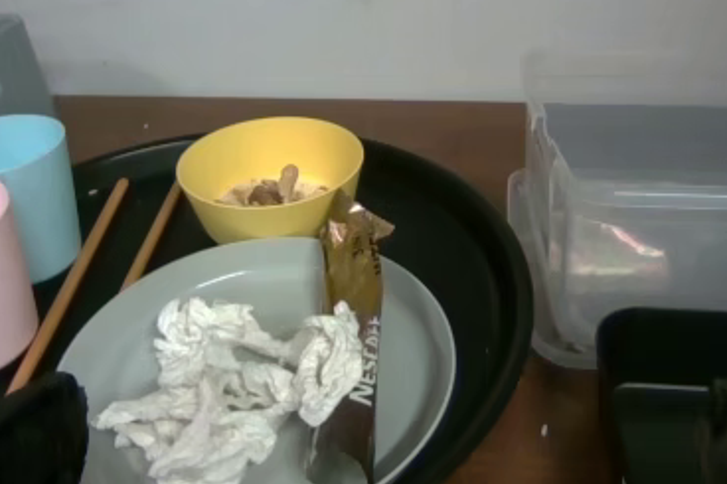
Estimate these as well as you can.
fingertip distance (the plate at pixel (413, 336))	0.24 metres
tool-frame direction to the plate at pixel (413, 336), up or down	down
